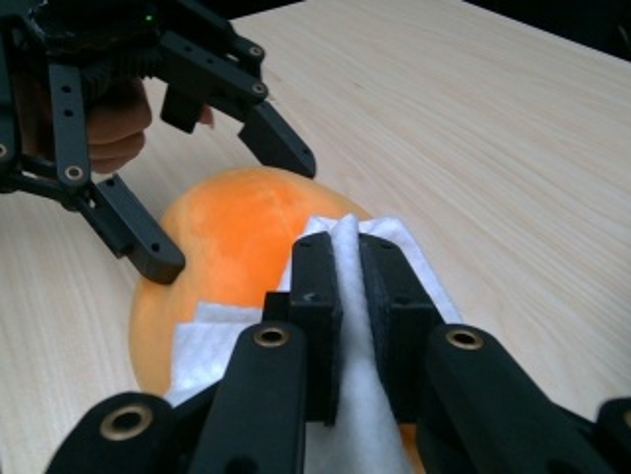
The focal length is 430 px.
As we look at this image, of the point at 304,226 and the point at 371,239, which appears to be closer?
the point at 371,239

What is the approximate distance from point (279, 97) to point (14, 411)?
0.314m

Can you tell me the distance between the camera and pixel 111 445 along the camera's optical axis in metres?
0.049

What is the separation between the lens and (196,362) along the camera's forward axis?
0.326ft

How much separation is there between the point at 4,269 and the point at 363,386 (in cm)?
27.1

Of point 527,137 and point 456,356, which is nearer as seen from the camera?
point 456,356

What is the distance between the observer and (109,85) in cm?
17.4

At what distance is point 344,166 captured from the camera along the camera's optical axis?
0.329 metres

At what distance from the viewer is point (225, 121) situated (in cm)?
37.3

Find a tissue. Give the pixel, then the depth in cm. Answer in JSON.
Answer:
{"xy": [355, 394], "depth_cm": 7.7}

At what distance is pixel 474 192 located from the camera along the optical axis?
31.0cm

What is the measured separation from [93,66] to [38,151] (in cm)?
3.8

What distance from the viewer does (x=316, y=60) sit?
453mm

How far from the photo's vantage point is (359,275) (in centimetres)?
9.9

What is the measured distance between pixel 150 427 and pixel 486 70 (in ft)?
1.544

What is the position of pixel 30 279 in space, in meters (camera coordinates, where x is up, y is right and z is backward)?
(-0.026, -0.173, -0.253)

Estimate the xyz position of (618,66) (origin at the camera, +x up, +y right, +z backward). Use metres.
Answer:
(0.172, 0.305, -0.441)

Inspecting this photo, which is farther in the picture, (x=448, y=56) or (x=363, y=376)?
(x=448, y=56)
